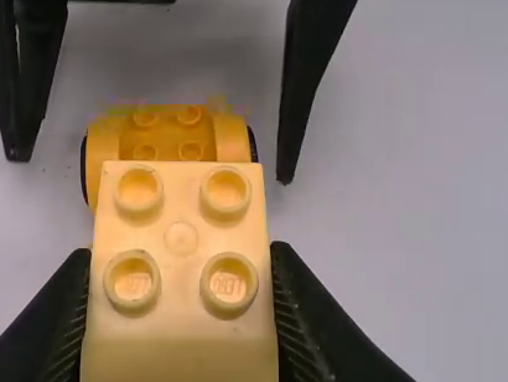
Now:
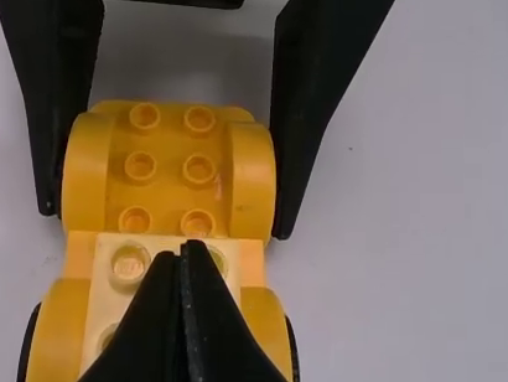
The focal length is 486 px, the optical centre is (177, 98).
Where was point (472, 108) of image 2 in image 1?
[395, 94]
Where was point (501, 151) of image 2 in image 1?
[419, 127]
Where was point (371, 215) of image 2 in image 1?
[308, 187]
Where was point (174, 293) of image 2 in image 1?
on the gripper
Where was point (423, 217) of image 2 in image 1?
[351, 185]
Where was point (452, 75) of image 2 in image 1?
[378, 68]
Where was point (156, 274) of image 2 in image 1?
on the gripper
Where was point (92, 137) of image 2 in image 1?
moved
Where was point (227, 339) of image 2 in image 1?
on the gripper
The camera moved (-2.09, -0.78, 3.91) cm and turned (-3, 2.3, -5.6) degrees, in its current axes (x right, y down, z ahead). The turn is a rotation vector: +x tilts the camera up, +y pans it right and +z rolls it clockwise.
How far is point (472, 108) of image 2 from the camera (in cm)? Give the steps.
Match in image 1: (395, 94)
Lens distortion: small
Without the rotation = (395, 94) rotated by (3, -2.3, 5.6) degrees = (373, 89)
Disparity in x = 373 − 472 = -99 px
Pixels from centre = 373 − 177 = 196 px
Depth = (focal length × move right − pixels from centre × move ahead) ÷ disparity = (486 × (-2.09) − 196 × 3.91) ÷ (-99) = (-1015.74 − 766.36) ÷ (-99) = -1782.1 ÷ (-99) = 18.0 cm
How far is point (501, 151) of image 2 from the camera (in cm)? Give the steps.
Match in image 1: (419, 127)
Lens distortion: small
Without the rotation = (419, 127) rotated by (3, -2.3, 5.6) degrees = (392, 123)
Disparity in x = 392 − 501 = -109 px
Pixels from centre = 392 − 177 = 215 px
Depth = (focal length × move right − pixels from centre × move ahead) ÷ disparity = (486 × (-2.09) − 215 × 3.91) ÷ (-109) = (-1015.74 − 840.65) ÷ (-109) = -1856.39 ÷ (-109) = 17.0 cm
